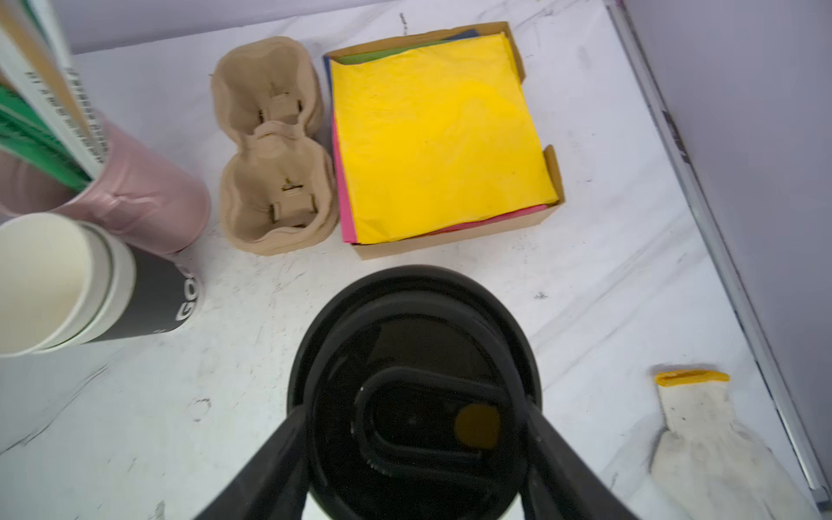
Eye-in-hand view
Quick one: is the yellow sheet under 9 centimetres wide? Answer yes or no.
no
Camera-to-yellow sheet range? Round it.
30 centimetres
Find the depth of the pink holder seen at (x=145, y=201). Round it.
25 centimetres
